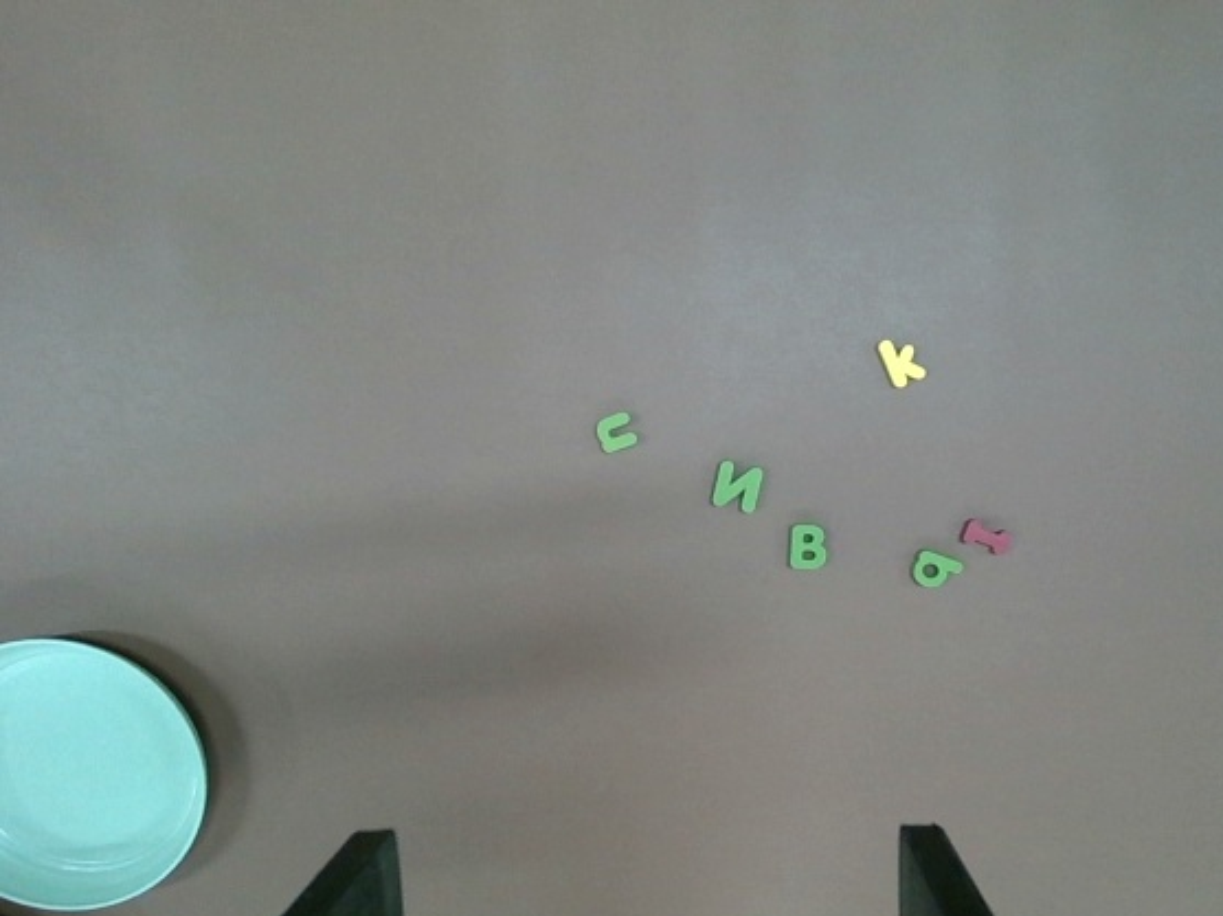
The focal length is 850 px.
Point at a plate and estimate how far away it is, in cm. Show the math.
Pixel: (104, 785)
Edge pixels: (103, 649), (103, 906)
Size in pixels = 906 - 649 = 257 px
True size ≈ 18.8 cm
Depth = focal length × true size / size in pixels = 850 × 18.8 / 257 = 62.2 cm
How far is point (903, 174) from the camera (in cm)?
56.0
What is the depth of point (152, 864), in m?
0.604
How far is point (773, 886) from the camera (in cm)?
63.9
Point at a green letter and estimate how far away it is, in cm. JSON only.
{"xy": [730, 484], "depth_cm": 58.8}
